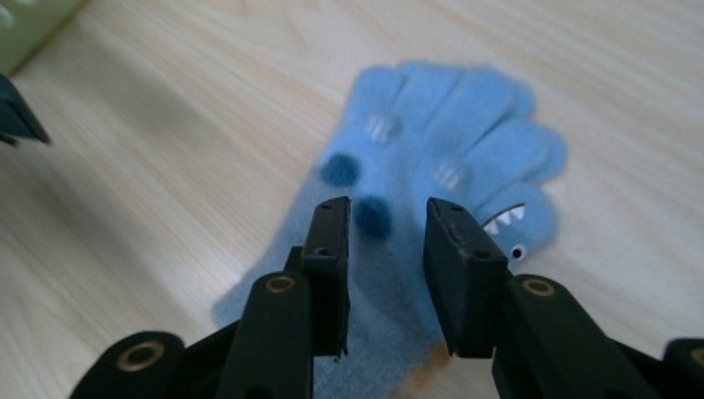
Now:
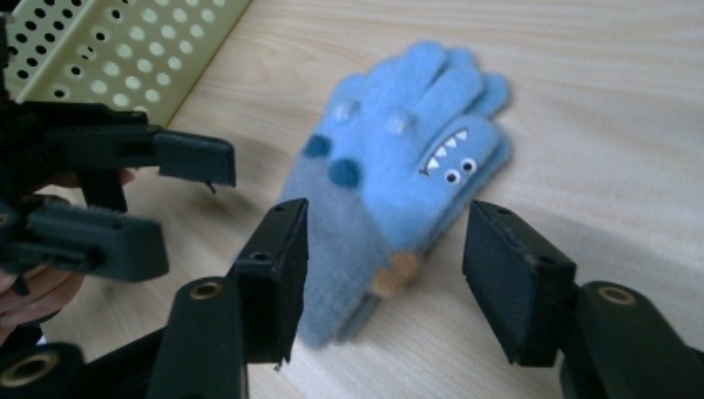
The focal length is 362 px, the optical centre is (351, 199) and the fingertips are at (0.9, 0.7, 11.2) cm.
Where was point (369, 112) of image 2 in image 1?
[413, 140]
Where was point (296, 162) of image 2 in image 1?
[314, 186]
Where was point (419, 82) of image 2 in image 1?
[479, 123]
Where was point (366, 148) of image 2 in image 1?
[408, 191]
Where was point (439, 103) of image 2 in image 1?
[497, 162]
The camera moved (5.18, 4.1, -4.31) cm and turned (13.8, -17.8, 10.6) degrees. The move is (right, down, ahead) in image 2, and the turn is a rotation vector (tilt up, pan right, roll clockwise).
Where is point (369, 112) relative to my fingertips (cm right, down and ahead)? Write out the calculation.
Same point in image 1: (413, 140)
Lens distortion: small
Without the rotation = (413, 140) rotated by (-13.8, 17.8, -10.6) degrees = (532, 204)
Parallax in x = 532 − 369 = 163 px
Pixels from centre = 532 − 351 = 181 px
Depth = (focal length × move right − pixels from centre × move ahead) ÷ parallax = (362 × 5.18 − 181 × (-4.31)) ÷ 163 = (1875.16 − (-780.11)) ÷ 163 = 2655.27 ÷ 163 = 16.3 cm
Right of the camera = (x − centre x) × depth ÷ focal length = (369 − 351) × 16.3 ÷ 362 = 0.8 cm
Down from the camera = (y − centre y) × depth ÷ focal length = (112 − 199) × 16.3 ÷ 362 = -3.9 cm
From the fingertips = (right, down, depth) − fingertips = (0.8, -3.9, 16.3) − (0.9, 0.7, 11.2) = (-0.1, -4.6, 5.1) cm
If I closed now, would that point be between the fingertips? no
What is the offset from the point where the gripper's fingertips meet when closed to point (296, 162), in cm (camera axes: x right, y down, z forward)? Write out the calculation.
Same point in image 1: (314, 186)
Lens distortion: small
Without the rotation = (314, 186) rotated by (-13.8, 17.8, -10.6) degrees = (435, 272)
Parallax in x = 435 − 296 = 139 px
Pixels from centre = 435 − 351 = 84 px
Depth = (focal length × move right − pixels from centre × move ahead) ÷ parallax = (362 × 5.18 − 84 × (-4.31)) ÷ 139 = (1875.16 − (-362.04)) ÷ 139 = 2237.2 ÷ 139 = 16.1 cm
Right of the camera = (x − centre x) × depth ÷ focal length = (296 − 351) × 16.1 ÷ 362 = -2.4 cm
Down from the camera = (y − centre y) × depth ÷ focal length = (162 − 199) × 16.1 ÷ 362 = -1.6 cm
From the fingertips = (right, down, depth) − fingertips = (-2.4, -1.6, 16.1) − (0.9, 0.7, 11.2) = (-3.3, -2.3, 4.9) cm
If I closed now, would that point be between the fingertips? no
